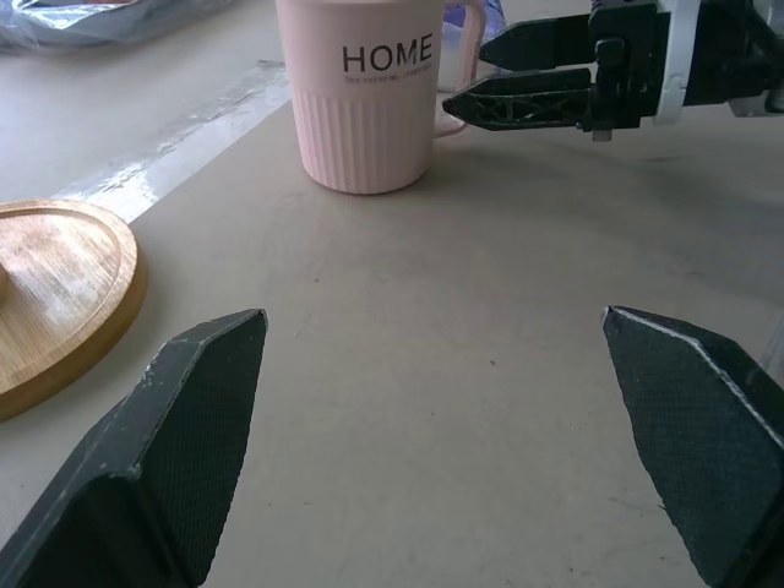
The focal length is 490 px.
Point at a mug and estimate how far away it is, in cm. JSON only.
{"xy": [363, 58], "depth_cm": 20.9}
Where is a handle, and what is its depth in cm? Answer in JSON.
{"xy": [469, 64], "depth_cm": 26.1}
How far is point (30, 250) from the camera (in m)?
0.221
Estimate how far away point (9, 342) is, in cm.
18.1
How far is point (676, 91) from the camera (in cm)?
20.7
